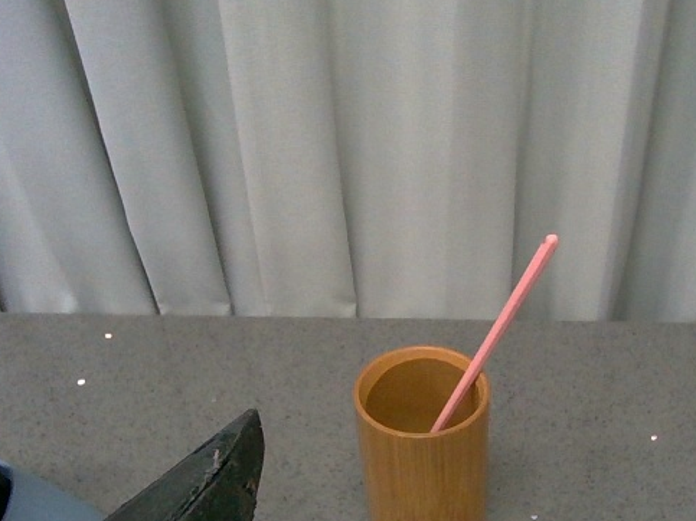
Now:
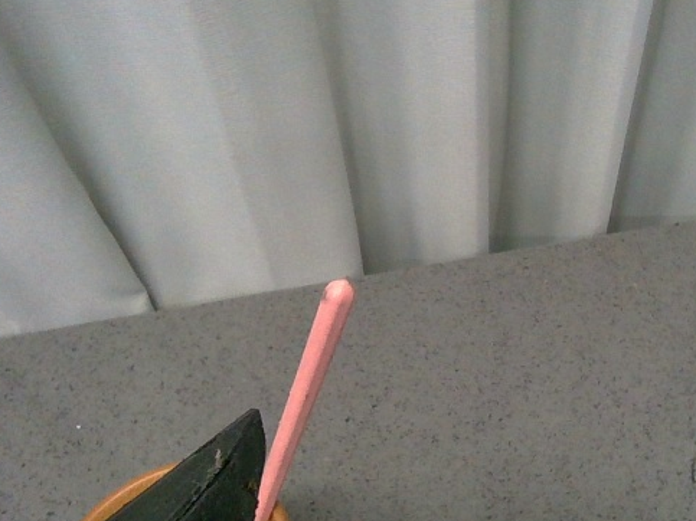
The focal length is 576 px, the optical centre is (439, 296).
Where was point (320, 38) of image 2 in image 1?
[516, 150]
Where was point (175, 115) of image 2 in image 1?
[418, 183]
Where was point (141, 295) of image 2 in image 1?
[353, 305]
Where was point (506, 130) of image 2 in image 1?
[632, 232]
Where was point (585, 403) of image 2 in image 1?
[670, 423]
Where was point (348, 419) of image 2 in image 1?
[491, 401]
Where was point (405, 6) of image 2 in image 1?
[576, 136]
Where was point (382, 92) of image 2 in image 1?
[549, 190]
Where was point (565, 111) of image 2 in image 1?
[678, 222]
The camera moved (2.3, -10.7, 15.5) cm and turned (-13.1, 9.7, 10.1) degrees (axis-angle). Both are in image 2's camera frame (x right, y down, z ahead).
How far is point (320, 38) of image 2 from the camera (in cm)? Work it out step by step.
Match in image 1: (516, 150)
Lens distortion: small
Corrected for the turn = (516, 150) rotated by (13.1, -9.7, -10.1) degrees = (379, -4)
Parallax in x = 379 − 320 = 59 px
Pixels from centre = 379 − 439 = -60 px
Depth = (focal length × move right − pixels from centre × move ahead) / parallax = (576 × 2.3 − (-60) × 15.5) / 59 = (1324.8 − (-930)) / 59 = 2254.8 / 59 = 38.2 cm
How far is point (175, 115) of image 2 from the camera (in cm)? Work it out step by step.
Match in image 1: (418, 183)
Lens distortion: small
Corrected for the turn = (418, 183) rotated by (13.1, -9.7, -10.1) degrees = (279, 48)
Parallax in x = 279 − 175 = 104 px
Pixels from centre = 279 − 439 = -160 px
Depth = (focal length × move right − pixels from centre × move ahead) / parallax = (576 × 2.3 − (-160) × 15.5) / 104 = (1324.8 − (-2480)) / 104 = 3804.8 / 104 = 36.6 cm
